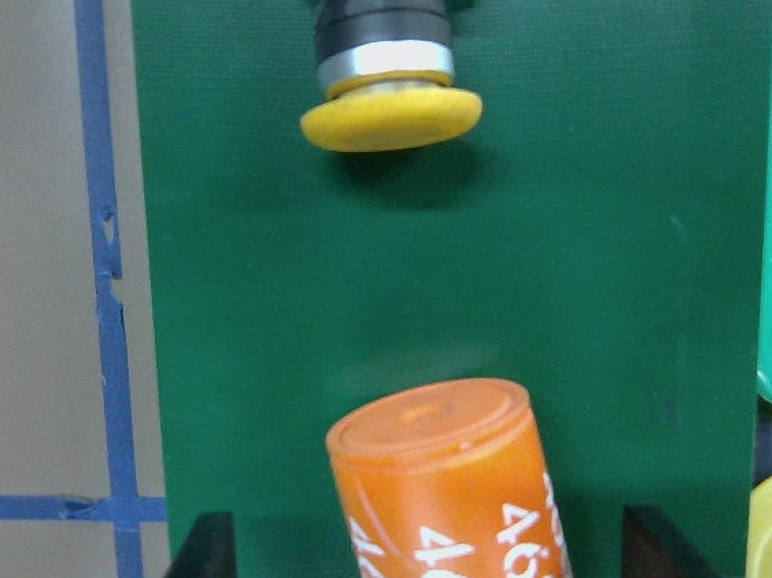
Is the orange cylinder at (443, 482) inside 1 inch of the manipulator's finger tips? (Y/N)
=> N
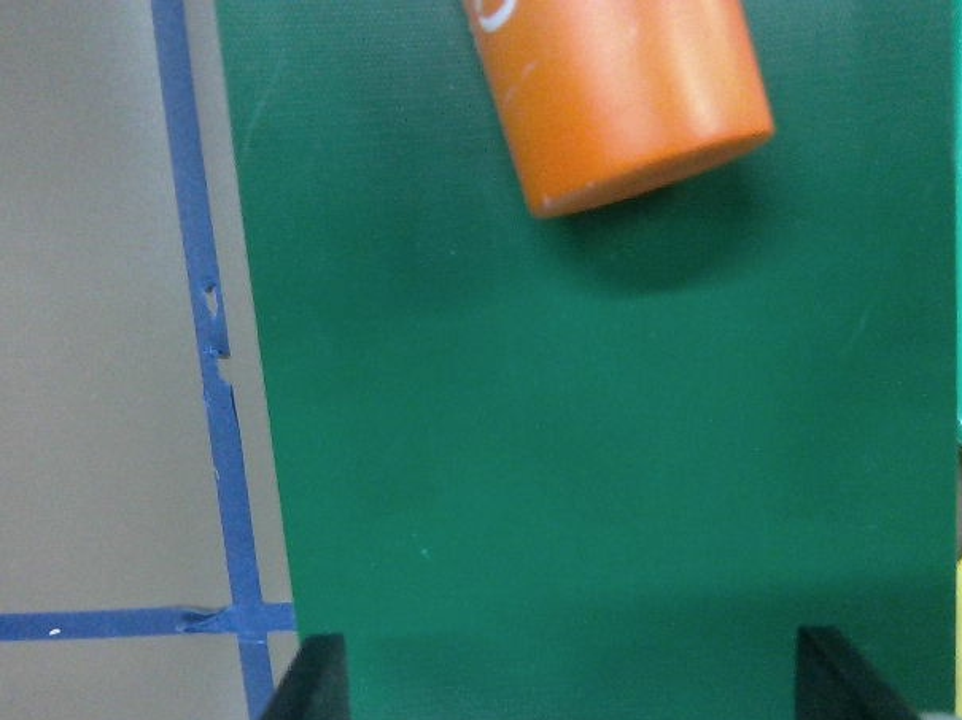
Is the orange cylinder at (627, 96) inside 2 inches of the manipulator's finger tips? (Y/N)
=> N
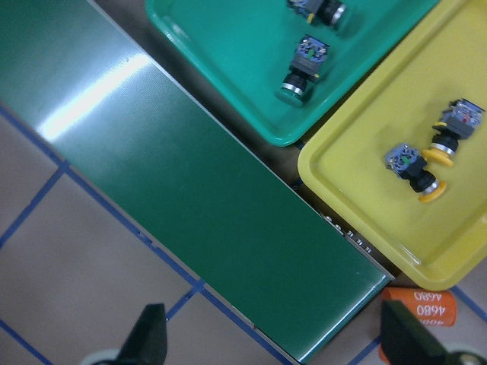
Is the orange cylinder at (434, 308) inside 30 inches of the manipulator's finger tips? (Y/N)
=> Y
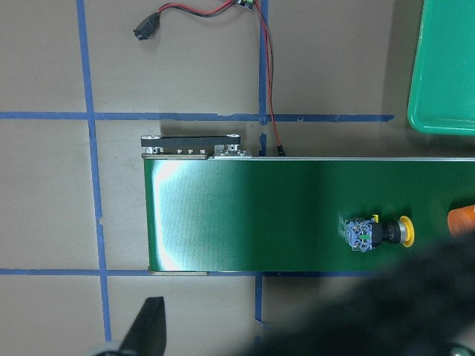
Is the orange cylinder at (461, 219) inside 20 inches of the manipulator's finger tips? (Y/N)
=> Y
